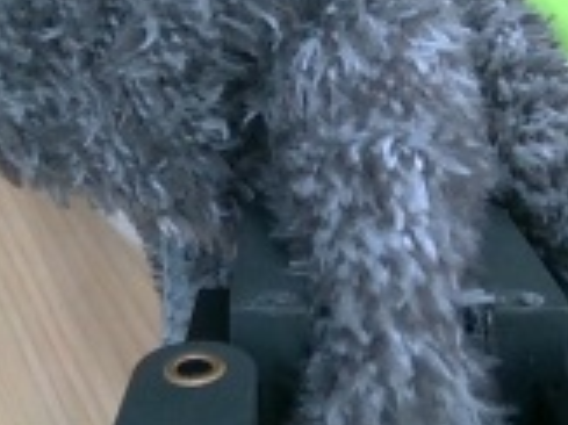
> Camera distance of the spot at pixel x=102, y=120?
around 104 mm
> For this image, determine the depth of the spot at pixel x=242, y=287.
around 81 mm
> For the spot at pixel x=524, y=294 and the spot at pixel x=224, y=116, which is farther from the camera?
the spot at pixel x=224, y=116
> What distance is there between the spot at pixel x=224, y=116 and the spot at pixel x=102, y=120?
around 17 mm
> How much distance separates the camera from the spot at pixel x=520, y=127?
around 101 mm
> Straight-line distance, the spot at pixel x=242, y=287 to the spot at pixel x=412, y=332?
around 19 mm
